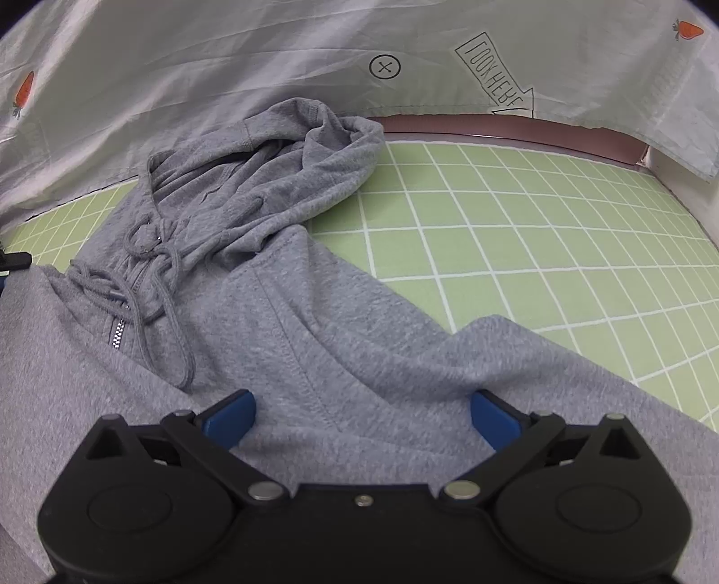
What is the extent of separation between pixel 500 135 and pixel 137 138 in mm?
422

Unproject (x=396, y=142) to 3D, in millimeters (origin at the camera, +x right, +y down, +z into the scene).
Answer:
(30, -175, 314)

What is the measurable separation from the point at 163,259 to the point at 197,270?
1.23 inches

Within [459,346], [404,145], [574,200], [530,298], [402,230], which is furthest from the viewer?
[404,145]

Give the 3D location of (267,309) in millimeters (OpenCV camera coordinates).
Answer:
(-49, -1, 160)

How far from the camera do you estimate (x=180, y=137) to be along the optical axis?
0.289 meters

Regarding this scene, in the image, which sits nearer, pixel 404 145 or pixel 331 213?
pixel 331 213

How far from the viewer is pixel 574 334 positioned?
0.587 feet

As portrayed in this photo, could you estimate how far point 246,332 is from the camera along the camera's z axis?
15.2cm

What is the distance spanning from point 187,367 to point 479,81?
361mm

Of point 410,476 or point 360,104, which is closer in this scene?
point 410,476

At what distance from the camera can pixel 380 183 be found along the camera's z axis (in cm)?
26.6

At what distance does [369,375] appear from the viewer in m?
0.142

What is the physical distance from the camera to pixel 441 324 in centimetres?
18.3

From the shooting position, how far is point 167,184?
25.4 centimetres

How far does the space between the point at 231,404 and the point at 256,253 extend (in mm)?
107

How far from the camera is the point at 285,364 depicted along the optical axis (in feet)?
0.478

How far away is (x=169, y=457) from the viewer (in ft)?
0.246

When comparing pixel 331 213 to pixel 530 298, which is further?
pixel 331 213

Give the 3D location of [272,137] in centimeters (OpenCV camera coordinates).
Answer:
(-8.5, -15.8, 26.6)

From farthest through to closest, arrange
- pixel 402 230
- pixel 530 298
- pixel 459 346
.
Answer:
pixel 402 230, pixel 530 298, pixel 459 346

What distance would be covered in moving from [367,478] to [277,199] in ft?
0.582

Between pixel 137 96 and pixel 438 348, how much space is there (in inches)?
15.16
